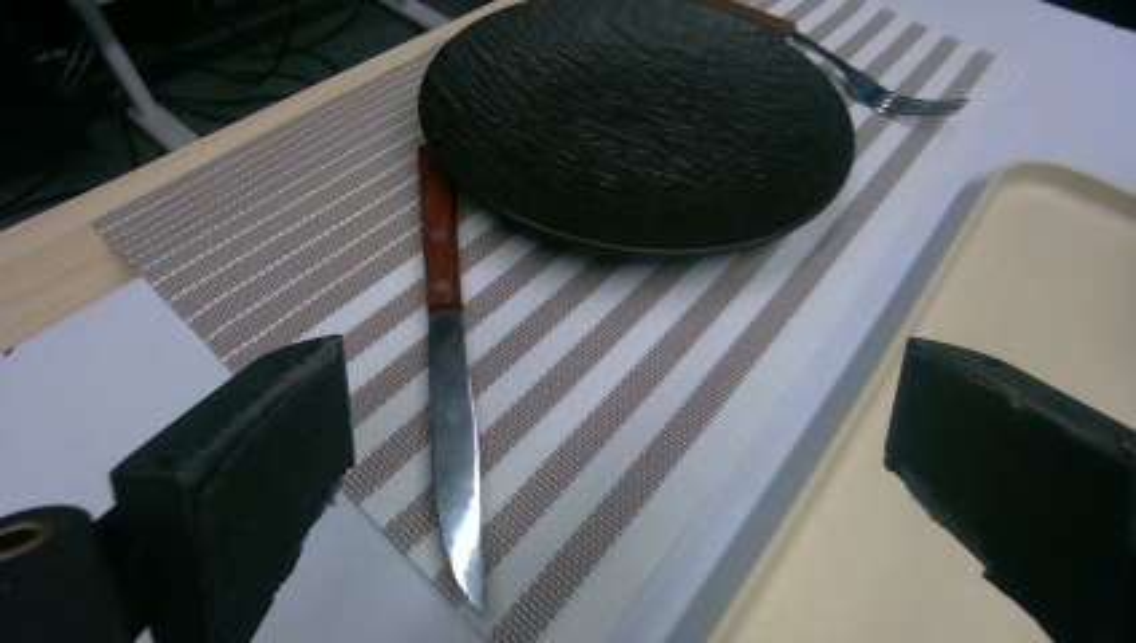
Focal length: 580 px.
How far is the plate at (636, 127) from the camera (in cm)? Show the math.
Physical size ≈ 20.1 cm
Edge pixels: (424, 127), (850, 127)
Size in pixels = 850 - 424 = 426 px
Distance from the camera = focal length * physical size / size in pixels = 580 * 20.1 / 426 = 27.4 cm
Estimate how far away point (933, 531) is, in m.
0.19
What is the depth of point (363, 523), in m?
0.18
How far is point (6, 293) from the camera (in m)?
0.24
